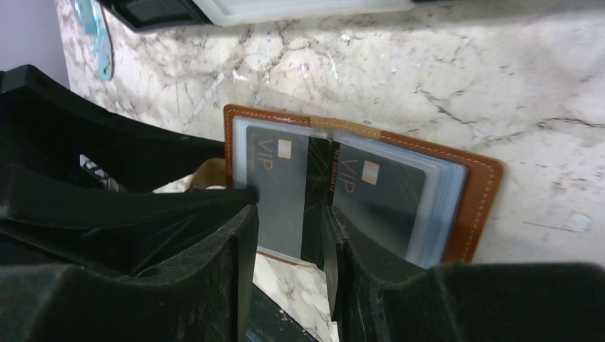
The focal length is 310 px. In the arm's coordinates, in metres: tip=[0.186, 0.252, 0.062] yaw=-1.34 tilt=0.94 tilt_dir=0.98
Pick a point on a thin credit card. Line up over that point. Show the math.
Thin credit card: at (377, 187)
Where the gripper would land: (334, 194)
Gap right in the picture ~ 0.027 m
Gap up in the picture ~ 0.009 m
Picture right, in the arm's axes = (cos(yaw), sin(yaw)) = (cos(-1.34), sin(-1.34)) = (0.229, -0.973)
Picture up, in the arm's axes = (-sin(yaw), cos(yaw)) = (0.973, 0.229)
Move = gap right * picture right + gap up * picture up = 0.027 * (0.229, -0.973) + 0.009 * (0.973, 0.229) = (0.015, -0.024) m
Target = tip + move = (0.186, 0.252) + (0.015, -0.024) = (0.201, 0.228) m
Distance to move = sqrt(0.015**2 + (-0.024)**2) = 0.028 m
Lined up before the move (within 0.02 m)? 0.028 >= 0.02, so no
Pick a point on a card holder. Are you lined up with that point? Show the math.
Card holder: at (484, 167)
Where the gripper would land: (334, 194)
Gap right in the picture ~ 0.072 m
Gap up in the picture ~ 0.025 m
Picture right, in the arm's axes = (cos(yaw), sin(yaw)) = (cos(-1.34), sin(-1.34)) = (0.229, -0.973)
Picture up, in the arm's axes = (-sin(yaw), cos(yaw)) = (0.973, 0.229)
Move = gap right * picture right + gap up * picture up = 0.072 * (0.229, -0.973) + 0.025 * (0.973, 0.229) = (0.041, -0.064) m
Target = tip + move = (0.186, 0.252) + (0.041, -0.064) = (0.227, 0.188) m
Distance to move = sqrt(0.041**2 + (-0.064)**2) = 0.076 m
Lined up (within 0.02 m)? 0.076 >= 0.02, so no
